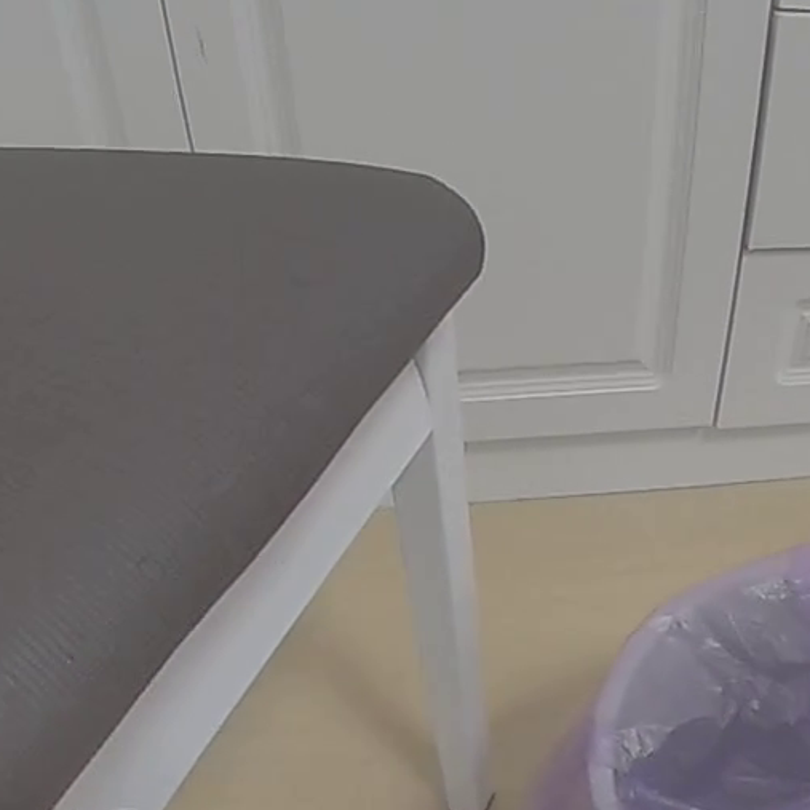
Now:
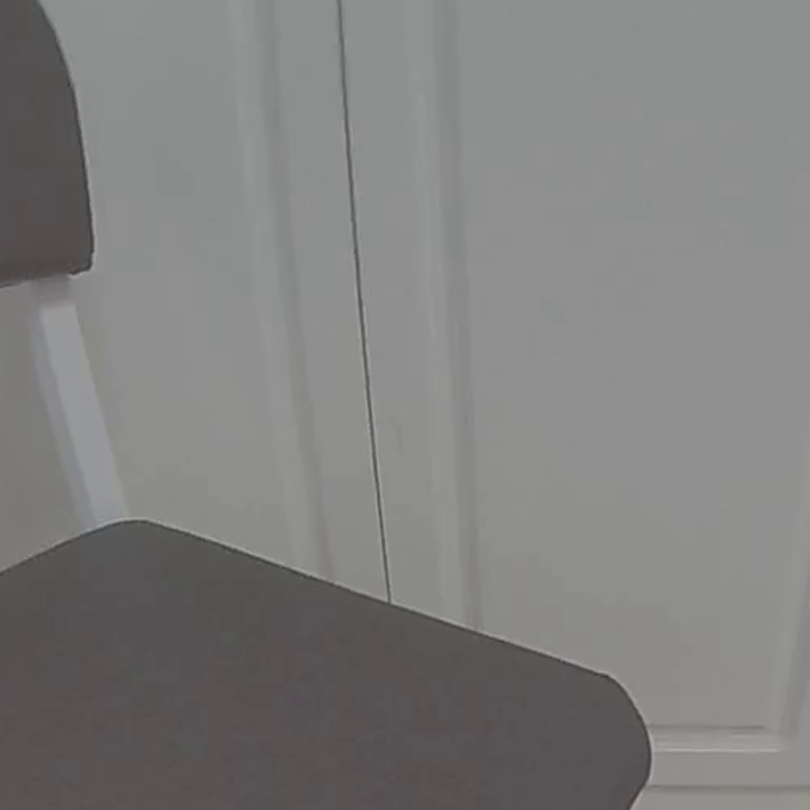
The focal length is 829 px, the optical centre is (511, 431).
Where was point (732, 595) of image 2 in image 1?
[590, 206]
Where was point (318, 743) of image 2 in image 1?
[82, 264]
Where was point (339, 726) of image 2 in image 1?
[108, 247]
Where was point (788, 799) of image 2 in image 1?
[670, 446]
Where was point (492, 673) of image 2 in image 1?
[294, 185]
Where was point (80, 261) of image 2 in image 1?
out of view
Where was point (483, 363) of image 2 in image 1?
out of view
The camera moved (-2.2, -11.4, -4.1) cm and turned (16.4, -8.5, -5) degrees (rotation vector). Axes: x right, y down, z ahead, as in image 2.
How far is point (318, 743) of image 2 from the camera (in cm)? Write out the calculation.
Match in image 1: (82, 264)
Lens distortion: too large to triangulate
Depth by eye ≈ 31.3 cm
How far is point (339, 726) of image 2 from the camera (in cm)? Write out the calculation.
Match in image 1: (108, 247)
Lens distortion: too large to triangulate
Depth by eye ≈ 32.3 cm
